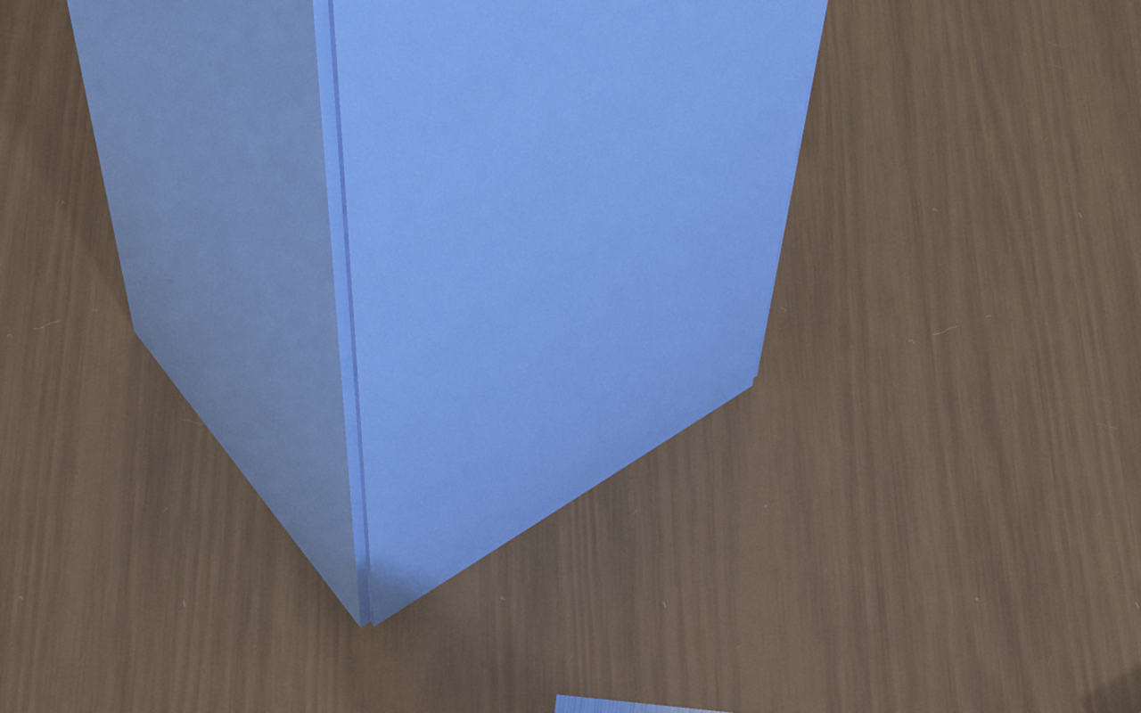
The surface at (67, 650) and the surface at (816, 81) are two feet apart.
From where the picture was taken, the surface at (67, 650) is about four feet away.
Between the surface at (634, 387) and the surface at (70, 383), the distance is one foot.
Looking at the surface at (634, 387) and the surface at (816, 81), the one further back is the surface at (816, 81).
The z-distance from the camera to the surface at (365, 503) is four feet.
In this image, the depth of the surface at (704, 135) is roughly four feet.
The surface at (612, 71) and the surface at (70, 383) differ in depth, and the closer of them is the surface at (612, 71).
